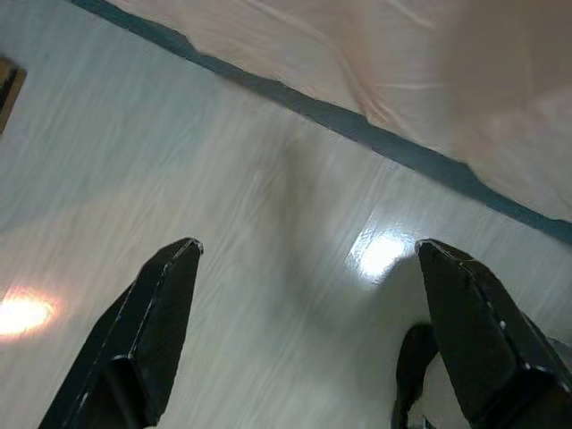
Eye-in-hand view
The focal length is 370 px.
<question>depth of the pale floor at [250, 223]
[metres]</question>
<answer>0.643</answer>
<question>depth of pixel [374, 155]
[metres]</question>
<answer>0.604</answer>
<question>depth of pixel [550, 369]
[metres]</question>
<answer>0.065</answer>
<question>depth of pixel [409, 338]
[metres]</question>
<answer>0.585</answer>
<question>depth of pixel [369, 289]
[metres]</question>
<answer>0.600</answer>
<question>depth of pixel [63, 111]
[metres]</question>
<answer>0.733</answer>
